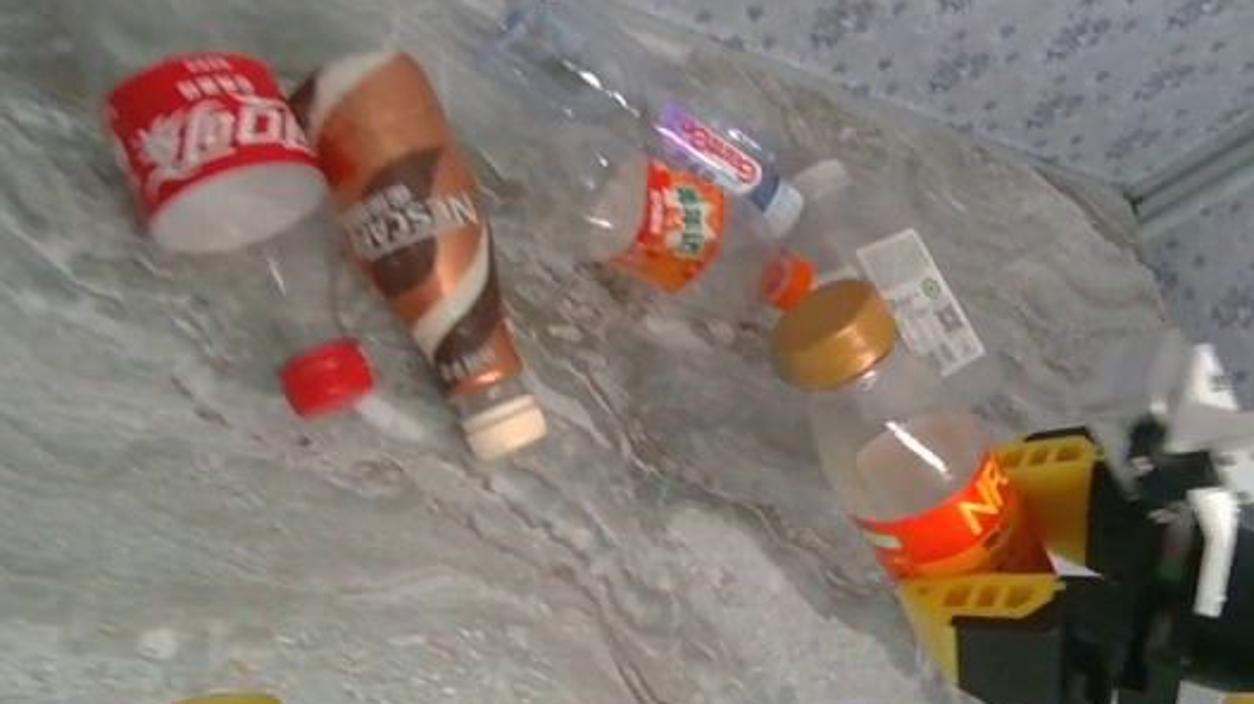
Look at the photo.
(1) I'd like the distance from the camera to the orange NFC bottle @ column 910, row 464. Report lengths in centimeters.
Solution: 32.0 centimeters
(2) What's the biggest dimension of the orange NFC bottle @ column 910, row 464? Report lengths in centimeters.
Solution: 11.6 centimeters
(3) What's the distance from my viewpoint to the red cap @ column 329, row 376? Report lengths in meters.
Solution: 0.328 meters
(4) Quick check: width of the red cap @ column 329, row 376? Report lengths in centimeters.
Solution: 2.9 centimeters
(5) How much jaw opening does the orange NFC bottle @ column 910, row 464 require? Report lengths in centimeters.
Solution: 5.3 centimeters
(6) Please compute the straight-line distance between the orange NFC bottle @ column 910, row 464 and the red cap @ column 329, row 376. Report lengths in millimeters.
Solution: 205 millimeters
